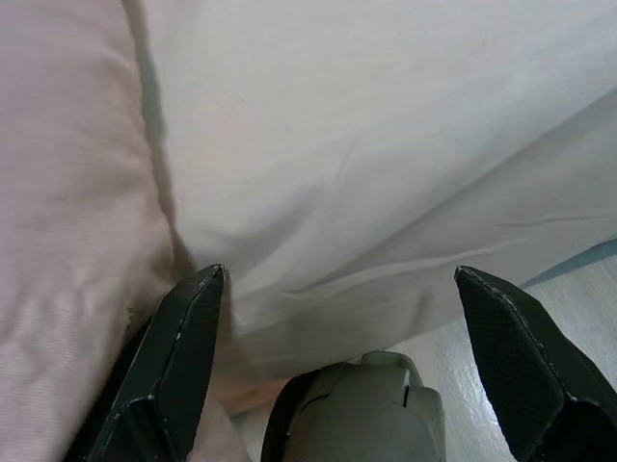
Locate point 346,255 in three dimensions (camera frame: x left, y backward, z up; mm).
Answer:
(-12, -119, -9)

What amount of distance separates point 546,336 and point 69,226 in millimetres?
101

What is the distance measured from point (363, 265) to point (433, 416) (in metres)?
0.151

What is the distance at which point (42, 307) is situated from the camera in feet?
0.227

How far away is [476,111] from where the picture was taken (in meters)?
0.112

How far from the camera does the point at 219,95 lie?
5.38 inches

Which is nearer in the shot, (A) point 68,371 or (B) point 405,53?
(A) point 68,371

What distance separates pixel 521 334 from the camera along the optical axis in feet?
0.262

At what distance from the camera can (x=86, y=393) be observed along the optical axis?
0.218ft

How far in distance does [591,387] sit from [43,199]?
111 millimetres

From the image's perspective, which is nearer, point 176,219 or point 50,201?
point 50,201

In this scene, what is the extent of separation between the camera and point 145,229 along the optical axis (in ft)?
0.326

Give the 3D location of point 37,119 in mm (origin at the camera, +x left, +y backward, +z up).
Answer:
(65, -94, 26)

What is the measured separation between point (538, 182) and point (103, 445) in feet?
0.463

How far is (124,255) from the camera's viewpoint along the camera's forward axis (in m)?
0.088

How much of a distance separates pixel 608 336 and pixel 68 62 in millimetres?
632

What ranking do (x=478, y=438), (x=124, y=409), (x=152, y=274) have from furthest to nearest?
(x=478, y=438)
(x=152, y=274)
(x=124, y=409)

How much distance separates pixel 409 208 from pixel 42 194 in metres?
0.092

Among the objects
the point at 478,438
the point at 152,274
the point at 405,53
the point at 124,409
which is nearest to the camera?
the point at 124,409

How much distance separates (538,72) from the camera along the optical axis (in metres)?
0.114

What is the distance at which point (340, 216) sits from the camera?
0.376 feet

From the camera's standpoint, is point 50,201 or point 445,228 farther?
point 445,228

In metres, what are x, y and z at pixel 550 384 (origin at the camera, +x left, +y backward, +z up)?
(-0.044, -0.070, -0.029)
